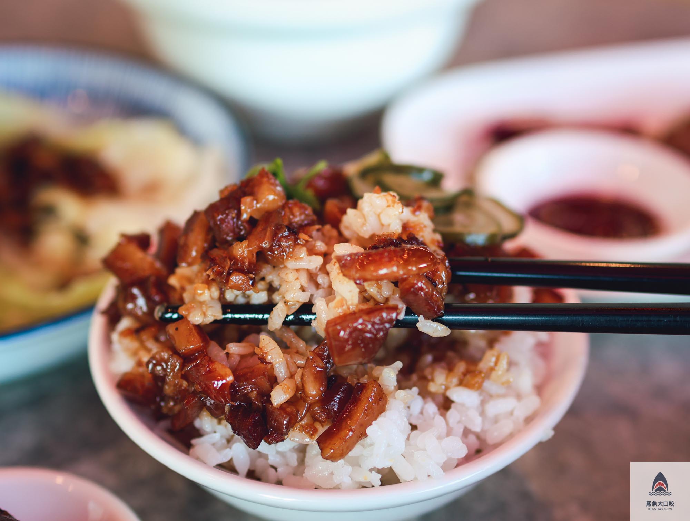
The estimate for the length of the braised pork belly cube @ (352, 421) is 1.9 centimetres.
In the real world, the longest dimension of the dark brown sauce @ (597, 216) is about 4.7 centimetres.
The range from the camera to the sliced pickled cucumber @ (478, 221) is 20.3 centimetres.
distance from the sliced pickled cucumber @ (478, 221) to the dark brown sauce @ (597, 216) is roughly 10.0 centimetres
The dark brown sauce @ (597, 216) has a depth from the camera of 28.6 centimetres.
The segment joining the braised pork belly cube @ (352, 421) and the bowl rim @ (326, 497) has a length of 1.6 centimetres.
